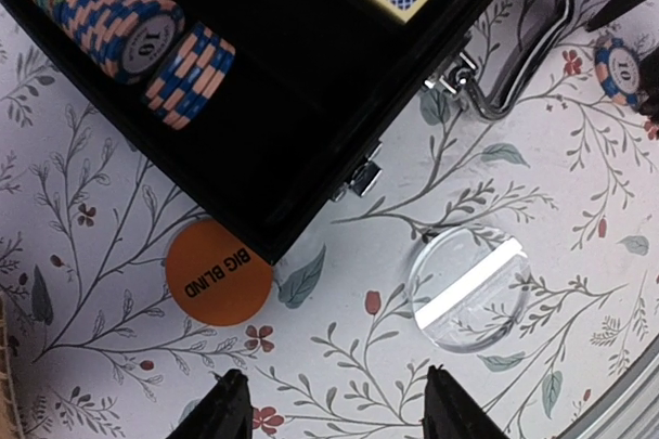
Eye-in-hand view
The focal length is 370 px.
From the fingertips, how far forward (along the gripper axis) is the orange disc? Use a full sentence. Looking down the gripper's axis, the fingertips are behind the orange disc by 6.1cm.
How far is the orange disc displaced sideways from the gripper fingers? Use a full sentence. The side offset from the fingertips to the orange disc works out to 5.2cm to the left.
